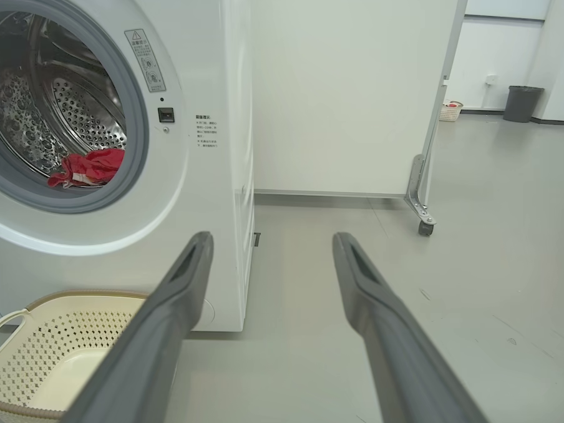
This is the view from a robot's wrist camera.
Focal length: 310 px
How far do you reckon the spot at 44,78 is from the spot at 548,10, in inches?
133.3 inches or so.
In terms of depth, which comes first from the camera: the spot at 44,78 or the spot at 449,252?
Should be the spot at 44,78.
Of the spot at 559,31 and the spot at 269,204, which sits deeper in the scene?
The spot at 559,31 is farther.
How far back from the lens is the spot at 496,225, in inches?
Somewhere near 44.6 inches.
